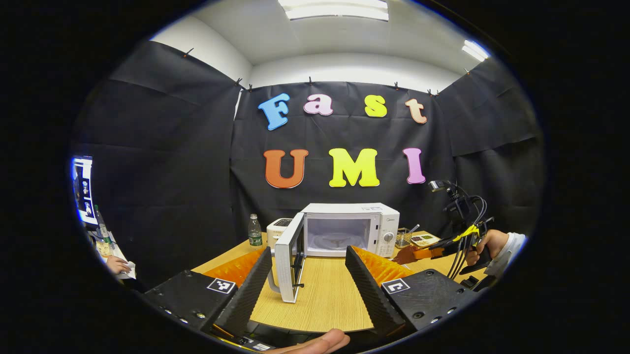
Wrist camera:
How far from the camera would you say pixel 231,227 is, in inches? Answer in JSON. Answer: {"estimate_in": 36.0}
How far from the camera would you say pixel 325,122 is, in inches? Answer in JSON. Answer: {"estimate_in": 40.7}
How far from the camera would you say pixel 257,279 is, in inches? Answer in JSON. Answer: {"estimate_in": 3.6}
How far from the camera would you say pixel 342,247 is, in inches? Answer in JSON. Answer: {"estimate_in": 24.5}
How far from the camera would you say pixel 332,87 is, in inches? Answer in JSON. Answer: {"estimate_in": 40.5}
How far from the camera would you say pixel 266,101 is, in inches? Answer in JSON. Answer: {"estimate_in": 41.3}
